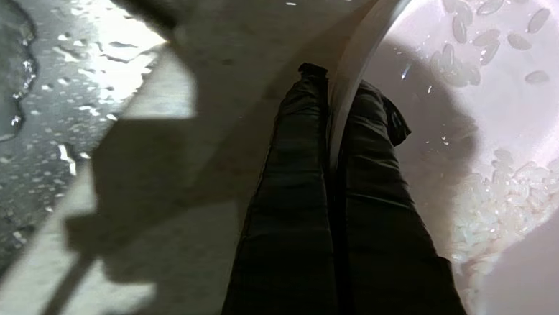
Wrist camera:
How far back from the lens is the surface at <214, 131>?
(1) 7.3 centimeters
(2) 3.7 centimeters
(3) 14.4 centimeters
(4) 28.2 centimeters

3

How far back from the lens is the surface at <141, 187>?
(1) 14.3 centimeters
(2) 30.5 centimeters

1

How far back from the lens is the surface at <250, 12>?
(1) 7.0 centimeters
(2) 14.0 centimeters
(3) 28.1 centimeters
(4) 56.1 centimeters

2

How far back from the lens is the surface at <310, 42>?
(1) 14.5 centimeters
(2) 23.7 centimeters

1

